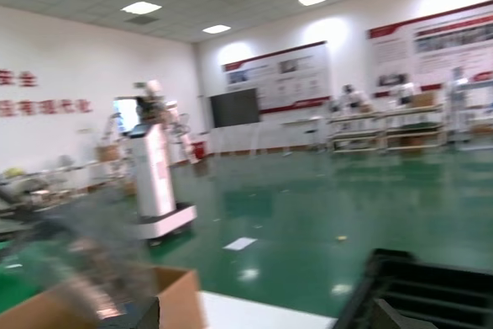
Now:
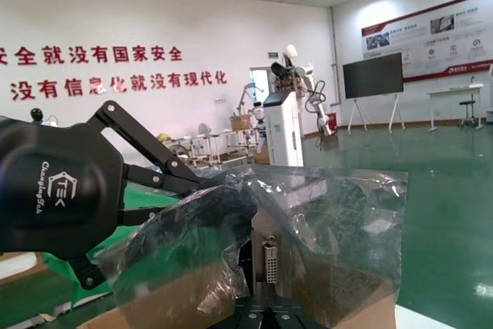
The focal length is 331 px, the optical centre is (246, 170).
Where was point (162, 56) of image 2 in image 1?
[10, 81]
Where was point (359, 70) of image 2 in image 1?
[223, 101]
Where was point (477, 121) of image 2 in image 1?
[319, 146]
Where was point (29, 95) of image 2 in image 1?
out of view
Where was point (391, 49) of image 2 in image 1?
[249, 84]
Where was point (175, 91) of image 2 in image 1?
[27, 120]
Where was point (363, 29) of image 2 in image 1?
[224, 66]
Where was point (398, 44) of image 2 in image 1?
[254, 80]
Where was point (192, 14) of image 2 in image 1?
[48, 39]
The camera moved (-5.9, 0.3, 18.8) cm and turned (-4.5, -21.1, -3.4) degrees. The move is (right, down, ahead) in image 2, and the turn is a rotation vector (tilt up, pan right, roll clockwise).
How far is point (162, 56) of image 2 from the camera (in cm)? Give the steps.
Same point in image 1: (10, 81)
Lens distortion: small
With the camera's turn undone = (10, 81) rotated by (4.5, 21.1, 3.4) degrees = (163, 60)
Shift in y = 60 - 56 = 4 px, too small to triangulate
Estimated depth ~ 571.9 cm
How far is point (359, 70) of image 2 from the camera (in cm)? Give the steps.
Same point in image 1: (223, 101)
Lens distortion: small
With the camera's turn undone = (223, 101) rotated by (4.5, 21.1, 3.4) degrees = (354, 72)
Shift in x = 354 - 359 = -5 px, too small to triangulate
Estimated depth ~ 687.5 cm
